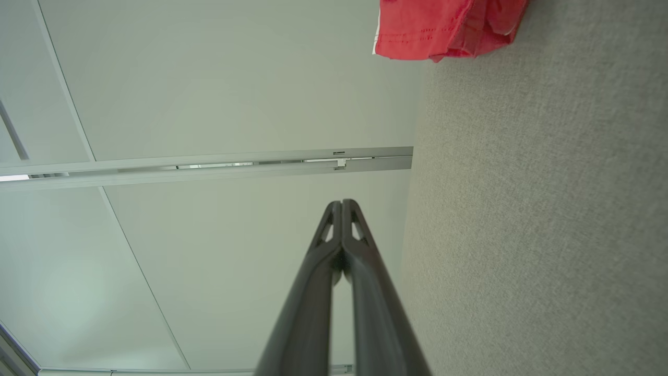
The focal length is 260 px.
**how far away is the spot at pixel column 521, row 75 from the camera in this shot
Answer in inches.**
Approx. 5.5 in

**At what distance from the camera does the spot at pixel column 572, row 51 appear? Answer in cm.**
Approx. 10.8 cm

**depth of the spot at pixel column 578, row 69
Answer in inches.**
Approx. 4.2 in

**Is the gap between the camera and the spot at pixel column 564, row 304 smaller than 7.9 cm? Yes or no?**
No

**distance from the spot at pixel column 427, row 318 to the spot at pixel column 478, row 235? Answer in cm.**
Approx. 19.8 cm

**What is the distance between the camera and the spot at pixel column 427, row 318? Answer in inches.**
Approx. 13.4 in

